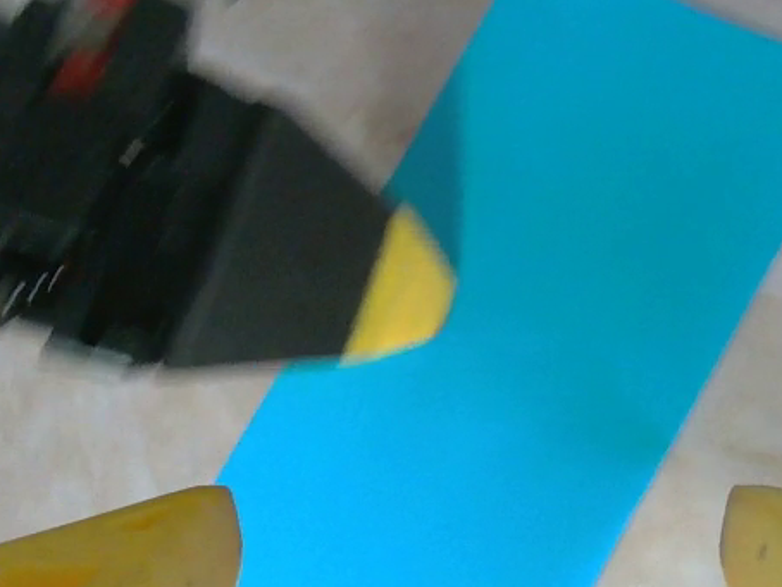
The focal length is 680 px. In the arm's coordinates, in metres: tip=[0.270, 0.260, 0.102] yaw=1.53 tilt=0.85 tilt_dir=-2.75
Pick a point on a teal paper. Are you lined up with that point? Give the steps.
Teal paper: pixel (612, 164)
Going straight down, the gripper lands at: (634, 497)
Error right in the picture: about 0.000 m
Error up in the picture: about 0.093 m
Picture right, in the arm's axes = (cos(yaw), sin(yaw)) = (cos(1.53), sin(1.53)) = (0.041, 0.999)
Picture up, in the arm's axes = (-sin(yaw), cos(yaw)) = (-0.999, 0.041)
Move = error right * picture right + error up * picture up = 0.000 * (0.041, 0.999) + 0.093 * (-0.999, 0.041) = (-0.093, 0.004) m
Target = tip + move = (0.270, 0.260) + (-0.093, 0.004) = (0.177, 0.264) m
Distance to move = sqrt((-0.093)^2 + 0.004^2) = 0.093 m
Lined up (within 0.02 m)? 0.093 >= 0.02, so no
